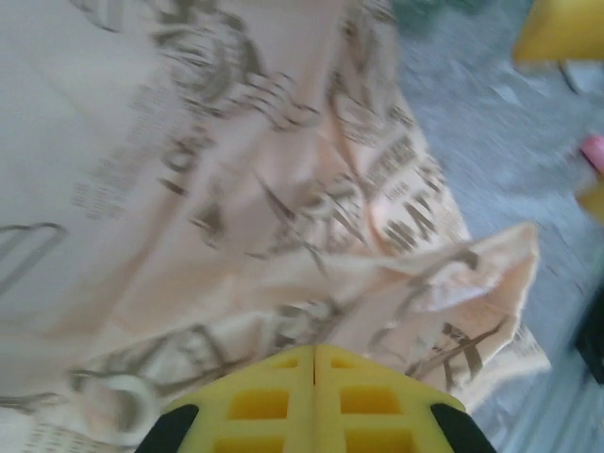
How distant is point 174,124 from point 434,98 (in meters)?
0.212

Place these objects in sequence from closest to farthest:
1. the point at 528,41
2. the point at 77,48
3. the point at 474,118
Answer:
the point at 528,41 → the point at 77,48 → the point at 474,118

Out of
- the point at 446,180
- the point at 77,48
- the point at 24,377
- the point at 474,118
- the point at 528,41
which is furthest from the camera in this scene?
the point at 474,118

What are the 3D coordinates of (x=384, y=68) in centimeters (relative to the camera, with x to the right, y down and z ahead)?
(5.2, -10.6, 24.5)

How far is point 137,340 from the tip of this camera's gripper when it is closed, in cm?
11.1

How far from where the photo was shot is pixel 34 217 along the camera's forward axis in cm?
16.0

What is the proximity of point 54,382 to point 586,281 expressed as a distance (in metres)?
0.430

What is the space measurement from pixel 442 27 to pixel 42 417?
15.19 inches

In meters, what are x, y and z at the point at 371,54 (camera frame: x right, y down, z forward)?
(0.040, -0.108, 0.229)

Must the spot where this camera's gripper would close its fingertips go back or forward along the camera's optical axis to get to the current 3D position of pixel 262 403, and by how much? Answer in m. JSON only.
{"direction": "back", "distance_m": 0.021}

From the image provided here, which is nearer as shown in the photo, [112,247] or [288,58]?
[112,247]

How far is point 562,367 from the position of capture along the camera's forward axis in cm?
31.6

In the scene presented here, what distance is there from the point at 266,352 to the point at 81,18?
0.618 feet

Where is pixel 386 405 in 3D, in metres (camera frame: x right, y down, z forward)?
(0.015, 0.034, 0.070)

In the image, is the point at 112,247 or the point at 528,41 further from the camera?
the point at 112,247

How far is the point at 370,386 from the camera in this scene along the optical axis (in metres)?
0.070

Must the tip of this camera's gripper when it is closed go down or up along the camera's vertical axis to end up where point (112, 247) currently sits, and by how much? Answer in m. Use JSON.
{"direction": "up", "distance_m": 0.025}

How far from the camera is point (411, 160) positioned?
0.900 feet

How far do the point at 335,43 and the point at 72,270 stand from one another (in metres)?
0.197

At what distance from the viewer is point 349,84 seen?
0.241 m

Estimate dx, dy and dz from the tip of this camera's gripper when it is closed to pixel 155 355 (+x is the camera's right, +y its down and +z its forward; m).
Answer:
(-0.069, 0.023, 0.073)

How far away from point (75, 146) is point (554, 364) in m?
0.381

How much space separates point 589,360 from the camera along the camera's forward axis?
0.331m

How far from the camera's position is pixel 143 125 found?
0.621 ft

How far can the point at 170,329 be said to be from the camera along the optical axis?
17.3 centimetres

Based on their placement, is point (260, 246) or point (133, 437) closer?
point (133, 437)

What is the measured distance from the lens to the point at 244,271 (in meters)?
0.196
